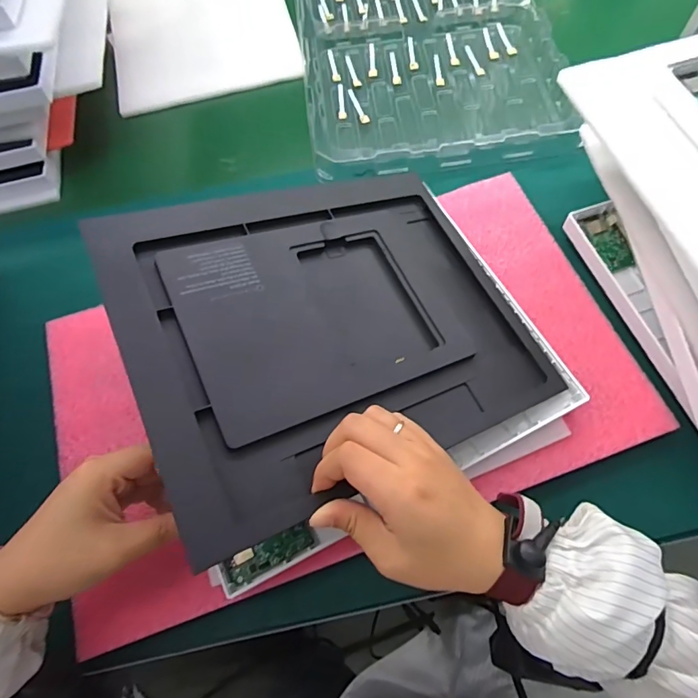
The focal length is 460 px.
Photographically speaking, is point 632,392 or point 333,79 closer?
point 632,392

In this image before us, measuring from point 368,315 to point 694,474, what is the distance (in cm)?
28.6

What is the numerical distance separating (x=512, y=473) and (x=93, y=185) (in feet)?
1.948

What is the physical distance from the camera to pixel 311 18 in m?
0.623

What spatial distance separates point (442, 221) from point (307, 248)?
0.447 ft

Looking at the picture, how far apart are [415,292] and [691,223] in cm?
18.8

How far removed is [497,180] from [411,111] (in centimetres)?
15.8

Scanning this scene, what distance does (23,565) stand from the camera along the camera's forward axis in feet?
0.866

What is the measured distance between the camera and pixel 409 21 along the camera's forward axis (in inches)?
24.47

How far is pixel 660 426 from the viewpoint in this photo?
370mm

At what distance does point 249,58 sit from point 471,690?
914mm

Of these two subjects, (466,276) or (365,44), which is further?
(365,44)

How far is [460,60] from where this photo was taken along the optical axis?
0.586 m

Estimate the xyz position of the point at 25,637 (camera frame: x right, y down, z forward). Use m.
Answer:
(-0.195, 0.174, 0.279)

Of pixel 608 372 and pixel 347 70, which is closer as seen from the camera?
pixel 608 372

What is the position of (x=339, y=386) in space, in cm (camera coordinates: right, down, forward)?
(-0.7, 2.6, 32.0)

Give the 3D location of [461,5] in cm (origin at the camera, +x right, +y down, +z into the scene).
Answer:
(15.3, -46.6, 62.7)

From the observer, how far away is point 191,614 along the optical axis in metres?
0.341

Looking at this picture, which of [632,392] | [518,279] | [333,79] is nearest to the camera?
[632,392]

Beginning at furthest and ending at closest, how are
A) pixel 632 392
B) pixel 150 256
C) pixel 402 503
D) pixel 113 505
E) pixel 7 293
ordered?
pixel 7 293 > pixel 632 392 > pixel 150 256 > pixel 113 505 > pixel 402 503

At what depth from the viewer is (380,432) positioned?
27.0 cm

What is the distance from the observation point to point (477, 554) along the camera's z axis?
9.84 inches

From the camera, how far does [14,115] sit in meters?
0.721
